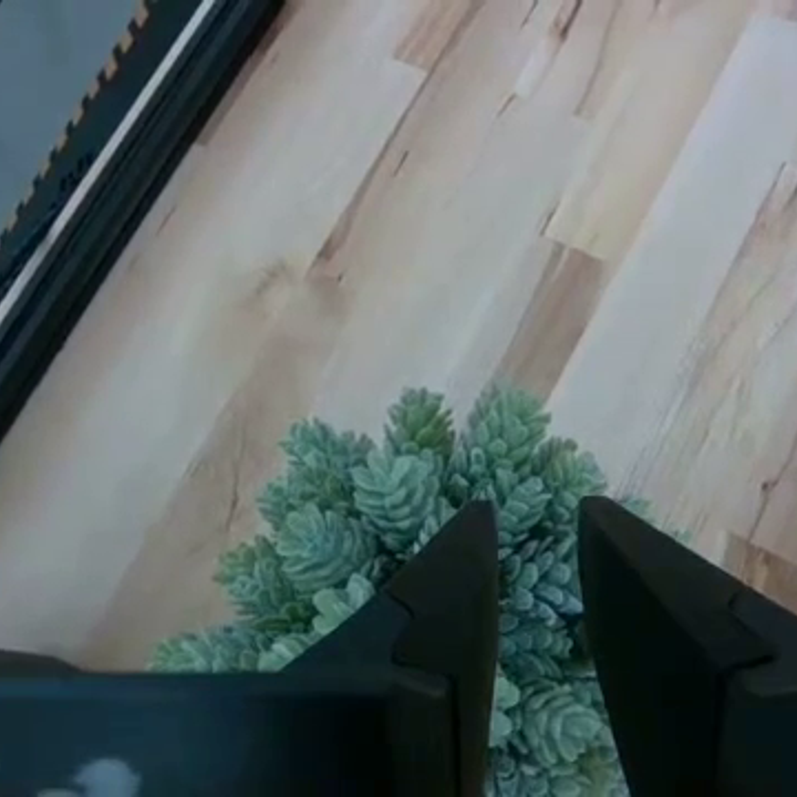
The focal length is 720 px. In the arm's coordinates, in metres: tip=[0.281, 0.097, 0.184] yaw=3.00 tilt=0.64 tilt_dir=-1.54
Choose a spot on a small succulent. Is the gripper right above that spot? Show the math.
Small succulent: at (419, 499)
Going straight down, the gripper lands at: (548, 566)
Error right in the image ≈ -0.032 m
Error up in the image ≈ 0.016 m
Image right, in the arm's axes = (cos(yaw), sin(yaw)) = (cos(3.00), sin(3.00)) = (-0.990, 0.141)
Image up, in the arm's axes = (-sin(yaw), cos(yaw)) = (-0.141, -0.990)
Move = error right · image right + error up · image up = -0.032 · (-0.990, 0.141) + 0.016 · (-0.141, -0.990) = (0.029, -0.020) m
Target = tip + move = (0.281, 0.097) + (0.029, -0.020) = (0.310, 0.077) m
Distance to move = √(0.029² + (-0.020)²) = 0.035 m
Lined up (within 0.02 m)? 0.035 ≥ 0.02, so no
